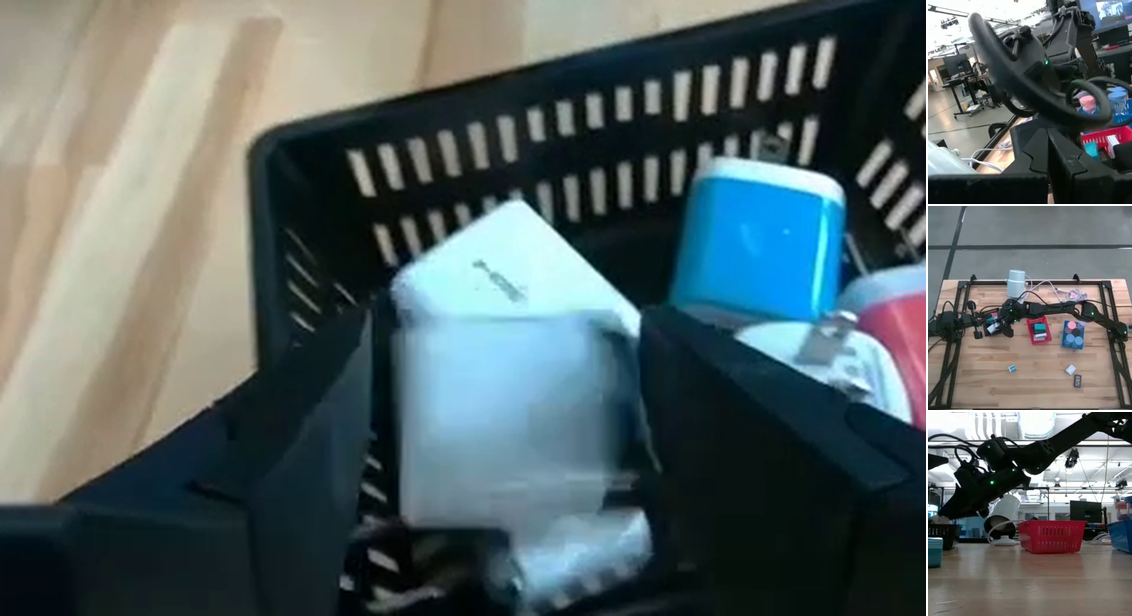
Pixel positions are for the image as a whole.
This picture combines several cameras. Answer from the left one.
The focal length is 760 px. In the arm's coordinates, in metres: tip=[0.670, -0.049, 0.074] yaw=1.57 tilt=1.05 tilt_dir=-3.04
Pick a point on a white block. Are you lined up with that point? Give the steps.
White block: pixel (510, 398)
Spot straight below the gripper: (534, 411)
Error right in the image ~ -0.004 m
Error up in the image ~ 0.003 m
Image right, in the arm's axes = (cos(yaw), sin(yaw)) = (cos(1.57), sin(1.57)) = (0.001, 1.000)
Image up, in the arm's axes = (-sin(yaw), cos(yaw)) = (-1.000, 0.001)
Move = error right * image right + error up * image up = -0.004 * (0.001, 1.000) + 0.003 * (-1.000, 0.001) = (-0.003, -0.004) m
Target = tip + move = (0.670, -0.049) + (-0.003, -0.004) = (0.667, -0.053) m
Length of the move = sqrt((-0.003)**2 + (-0.004)**2) = 0.005 m
Lined up (within 0.02 m)? 0.005 < 0.02, so yes
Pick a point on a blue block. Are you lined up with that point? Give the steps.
Blue block: pixel (756, 242)
Spot straight below the gripper: (534, 411)
Error right in the image ~ 0.046 m
Error up in the image ~ 0.038 m
Image right, in the arm's axes = (cos(yaw), sin(yaw)) = (cos(1.57), sin(1.57)) = (0.001, 1.000)
Image up, in the arm's axes = (-sin(yaw), cos(yaw)) = (-1.000, 0.001)
Move = error right * image right + error up * image up = 0.046 * (0.001, 1.000) + 0.038 * (-1.000, 0.001) = (-0.038, 0.046) m
Target = tip + move = (0.670, -0.049) + (-0.038, 0.046) = (0.632, -0.003) m
Length of the move = sqrt((-0.038)**2 + 0.046**2) = 0.060 m
Lined up (within 0.02 m)? 0.060 >= 0.02, so no
